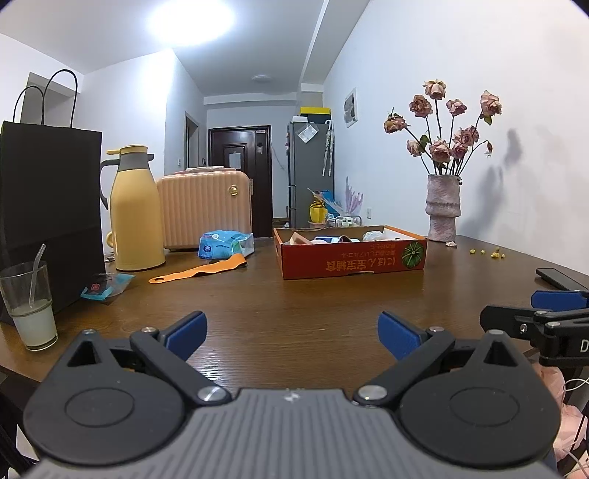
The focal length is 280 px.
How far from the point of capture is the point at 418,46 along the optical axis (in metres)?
1.102

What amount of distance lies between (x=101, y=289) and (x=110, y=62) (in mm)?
3540

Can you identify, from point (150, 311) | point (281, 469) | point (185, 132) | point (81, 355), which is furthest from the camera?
point (185, 132)

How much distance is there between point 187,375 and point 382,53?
2.168 meters

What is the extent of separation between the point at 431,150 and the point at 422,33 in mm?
941

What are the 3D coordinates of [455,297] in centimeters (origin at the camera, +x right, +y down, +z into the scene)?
(27.4, 8.7, 40.5)

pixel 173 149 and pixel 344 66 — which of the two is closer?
pixel 344 66

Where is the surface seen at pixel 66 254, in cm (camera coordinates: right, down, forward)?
(-38.6, 1.4, 34.8)

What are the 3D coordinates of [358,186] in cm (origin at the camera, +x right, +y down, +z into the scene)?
(59.3, -54.9, 243.3)

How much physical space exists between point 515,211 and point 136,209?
113.8 centimetres

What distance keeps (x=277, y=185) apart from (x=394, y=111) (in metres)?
3.492

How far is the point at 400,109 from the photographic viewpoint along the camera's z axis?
1.484m

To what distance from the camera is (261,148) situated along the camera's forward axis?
15.674 ft

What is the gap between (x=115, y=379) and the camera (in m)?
0.055

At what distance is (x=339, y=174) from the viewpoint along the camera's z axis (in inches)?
119.91

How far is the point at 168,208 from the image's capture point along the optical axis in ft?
2.484

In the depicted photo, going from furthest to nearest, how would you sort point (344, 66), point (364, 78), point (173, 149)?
point (173, 149) → point (344, 66) → point (364, 78)

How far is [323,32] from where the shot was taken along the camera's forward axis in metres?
2.138

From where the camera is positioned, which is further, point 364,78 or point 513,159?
point 364,78

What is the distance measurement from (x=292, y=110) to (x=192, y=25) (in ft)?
9.328

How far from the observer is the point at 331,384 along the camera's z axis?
0.231 metres

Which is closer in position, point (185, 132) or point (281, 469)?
point (281, 469)

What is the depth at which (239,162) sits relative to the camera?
188.47 inches
